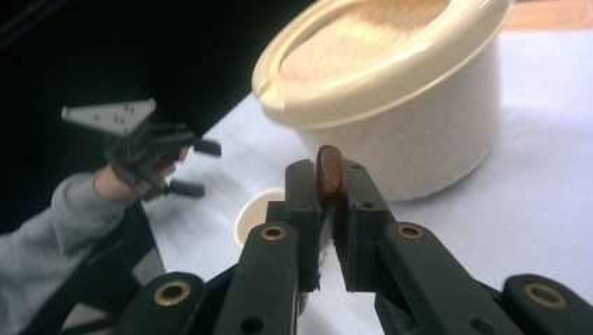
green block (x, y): no green block in view
container in frame: yes
depth reading for pixel [491, 91]: 21.6 cm
